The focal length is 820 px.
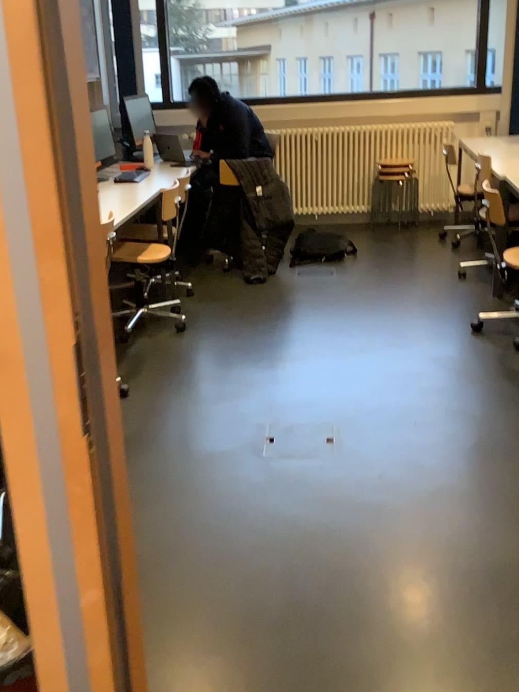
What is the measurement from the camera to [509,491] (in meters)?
2.84

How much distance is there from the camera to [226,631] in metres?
2.19

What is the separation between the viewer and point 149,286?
482cm

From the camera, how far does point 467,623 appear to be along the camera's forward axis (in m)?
2.20

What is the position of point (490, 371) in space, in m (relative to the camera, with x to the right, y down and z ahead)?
(1.08, 0.12, 3.90)

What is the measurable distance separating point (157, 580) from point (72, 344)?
1472 millimetres

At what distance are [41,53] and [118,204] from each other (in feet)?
11.2

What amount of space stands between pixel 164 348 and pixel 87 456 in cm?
315

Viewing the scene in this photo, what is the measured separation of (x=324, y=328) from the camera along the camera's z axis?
4.54m

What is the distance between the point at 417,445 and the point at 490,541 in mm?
691

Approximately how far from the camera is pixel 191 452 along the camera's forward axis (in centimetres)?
323

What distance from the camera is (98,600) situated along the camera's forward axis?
1.28 m

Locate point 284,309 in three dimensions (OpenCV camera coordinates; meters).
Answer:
(0.15, -0.22, 4.90)

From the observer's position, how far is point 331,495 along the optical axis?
2.86 meters

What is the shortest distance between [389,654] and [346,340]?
240 cm

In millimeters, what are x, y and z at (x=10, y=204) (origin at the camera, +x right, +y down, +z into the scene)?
(-314, -178, 1028)

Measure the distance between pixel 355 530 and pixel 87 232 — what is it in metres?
1.77

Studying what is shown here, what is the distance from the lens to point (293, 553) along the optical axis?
2532 mm
